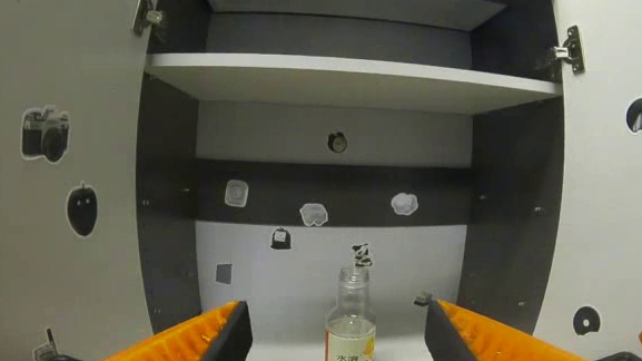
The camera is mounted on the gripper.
Depth to the point at (453, 330), please. Use inches. A rough figure will do. 5
How far is the point at (568, 338) located from the point at (155, 316), in inches? A rough figure will do. 18
From the camera, how far is the point at (568, 338), in inches? A rough figure will do. 11
How far is the point at (205, 261) from me, looking through this camera, in inches? A rough figure will do. 24
Estimate, in the real 3D scene, the distance from the point at (453, 330) to the point at (205, 261). Use inches. A rough figure will do. 22
Is the point at (155, 316) nearer the camera than the point at (634, 100), or is it the reverse? point at (634, 100)
distance camera the point at (231, 64)
Use inches. A rough figure will do. 13
